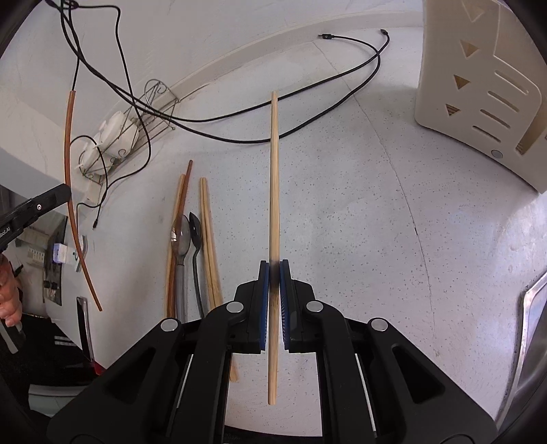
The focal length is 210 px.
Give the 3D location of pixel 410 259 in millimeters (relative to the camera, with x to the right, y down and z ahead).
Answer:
(118, 37, 148)

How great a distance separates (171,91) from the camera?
350 millimetres

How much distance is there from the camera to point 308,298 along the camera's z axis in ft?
0.28

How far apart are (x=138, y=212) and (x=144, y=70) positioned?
0.943ft

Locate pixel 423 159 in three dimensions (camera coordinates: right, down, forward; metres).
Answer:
(0.151, -0.056, 0.165)

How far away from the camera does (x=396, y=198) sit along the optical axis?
0.548ft

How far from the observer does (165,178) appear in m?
0.30

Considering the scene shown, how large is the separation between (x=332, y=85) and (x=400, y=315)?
277 mm

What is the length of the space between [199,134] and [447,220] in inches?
13.48

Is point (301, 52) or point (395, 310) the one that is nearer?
point (395, 310)

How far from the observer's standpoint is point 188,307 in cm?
21.4

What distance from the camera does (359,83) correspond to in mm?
219

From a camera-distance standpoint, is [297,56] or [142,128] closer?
[297,56]

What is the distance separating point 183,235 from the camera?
9.23 inches

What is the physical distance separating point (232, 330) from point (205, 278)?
0.16m

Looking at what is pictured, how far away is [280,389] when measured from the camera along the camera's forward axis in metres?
0.15

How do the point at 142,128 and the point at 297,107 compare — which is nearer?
the point at 297,107

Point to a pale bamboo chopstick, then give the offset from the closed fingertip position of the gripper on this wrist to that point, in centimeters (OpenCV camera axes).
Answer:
(274,191), offset (0.0, -5.2, 0.9)
